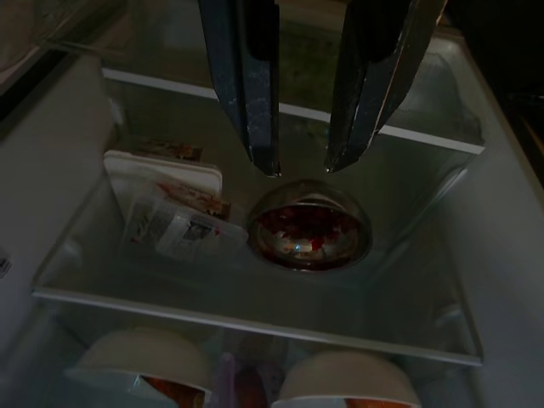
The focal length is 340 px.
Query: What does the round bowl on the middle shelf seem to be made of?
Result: It seems to be made of shiny metal.
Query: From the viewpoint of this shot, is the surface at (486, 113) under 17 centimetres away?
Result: No
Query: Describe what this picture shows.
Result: A gripper reaches into a dim refrigerator where a shelf holds a bowl of red food and some packages, with white bowls on the level below.
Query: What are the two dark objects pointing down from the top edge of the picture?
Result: They are the jaws of a gripper.
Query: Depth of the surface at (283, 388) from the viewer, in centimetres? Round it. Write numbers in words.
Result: Thirty-five centimetres
